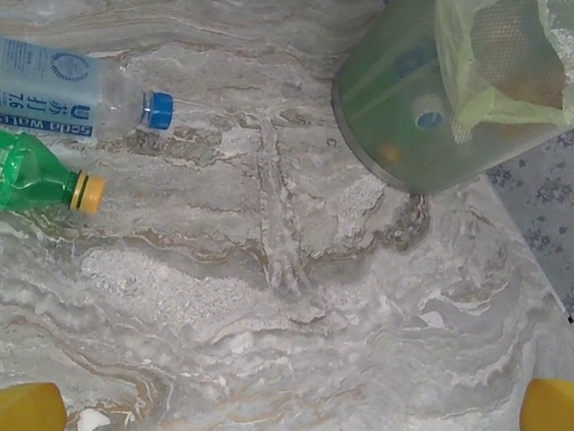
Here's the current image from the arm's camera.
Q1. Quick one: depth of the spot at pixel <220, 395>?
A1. 37.4 cm, roughly.

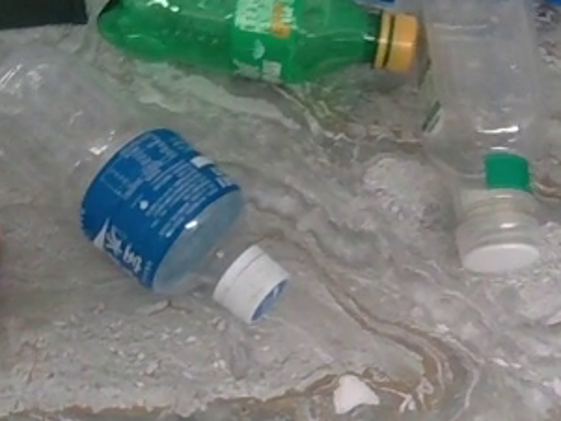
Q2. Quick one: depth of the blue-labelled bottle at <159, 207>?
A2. 31.6 cm, roughly.

